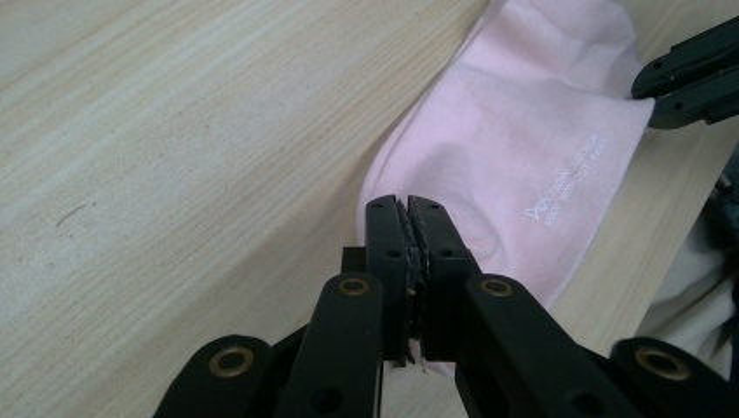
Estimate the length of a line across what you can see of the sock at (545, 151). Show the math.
Actual size ≈ 7.5 cm
Endpoints: (429, 94), (618, 188)
Size in pixels = √((618 − 429)² + (188 − 94)²) = 211 px
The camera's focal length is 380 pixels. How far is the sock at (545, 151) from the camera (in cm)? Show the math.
Distance = focal length × actual size ÷ size in pixels = 380 × 7.5 ÷ 211 = 13.5 cm
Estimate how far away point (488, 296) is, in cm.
6.7
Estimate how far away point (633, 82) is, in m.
0.167
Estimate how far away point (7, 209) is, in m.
0.111
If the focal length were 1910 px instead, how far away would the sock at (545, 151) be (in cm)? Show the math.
Distance = focal length × actual size ÷ size in pixels = 1910 × 7.5 ÷ 211 = 67.9 cm
